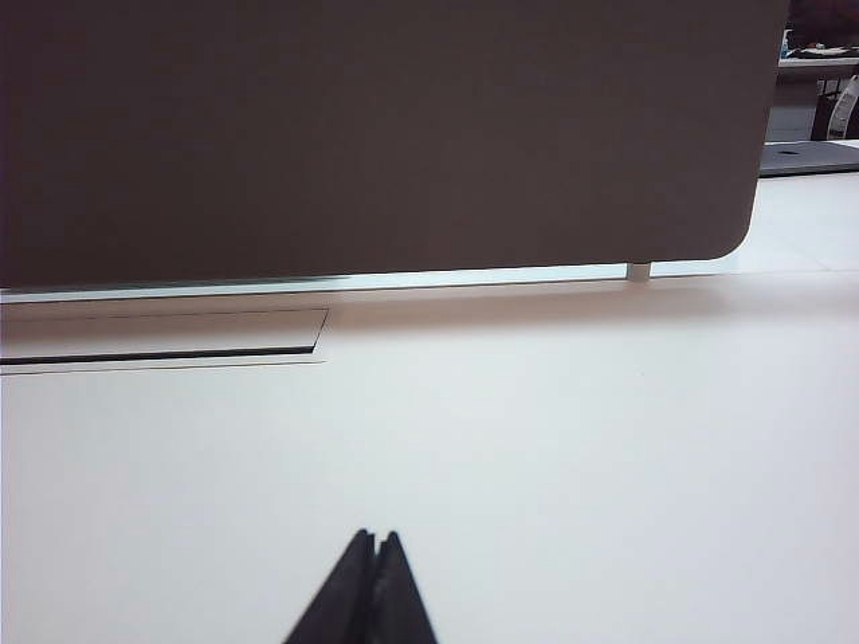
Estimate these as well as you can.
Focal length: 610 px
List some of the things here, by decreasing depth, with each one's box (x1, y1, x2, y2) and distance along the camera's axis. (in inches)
gray laptop: [760, 141, 859, 177], 43.6 in
gray laptop: [0, 0, 787, 288], 21.7 in

